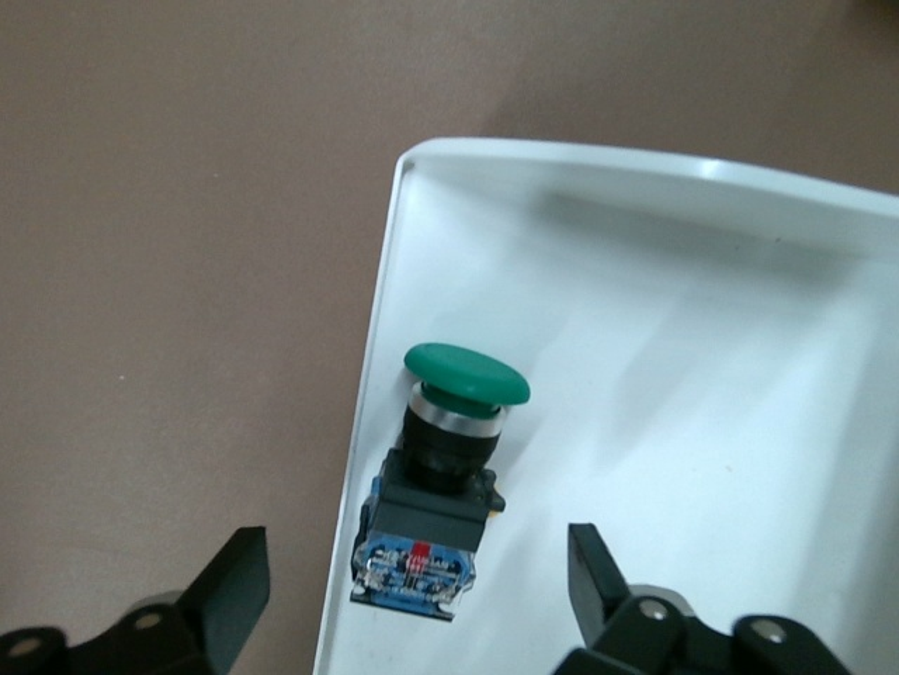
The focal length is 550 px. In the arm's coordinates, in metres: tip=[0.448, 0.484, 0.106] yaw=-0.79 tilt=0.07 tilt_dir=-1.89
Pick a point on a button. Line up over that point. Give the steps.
Button: pixel (431, 477)
Spot straight below the gripper: (417, 537)
Offset right in the picture ~ 0.005 m
Offset up in the picture ~ 0.021 m
Picture right, in the arm's axes = (cos(yaw), sin(yaw)) = (cos(-0.79), sin(-0.79)) = (0.704, -0.710)
Picture up, in the arm's axes = (-sin(yaw), cos(yaw)) = (0.710, 0.704)
Move = offset right * picture right + offset up * picture up = 0.005 * (0.704, -0.710) + 0.021 * (0.710, 0.704) = (0.018, 0.011) m
Goal = tip + move = (0.448, 0.484) + (0.018, 0.011) = (0.466, 0.495) m
Distance to move = sqrt(0.018**2 + 0.011**2) = 0.021 m
Lined up already (within 0.02 m)? 0.021 >= 0.02, so no
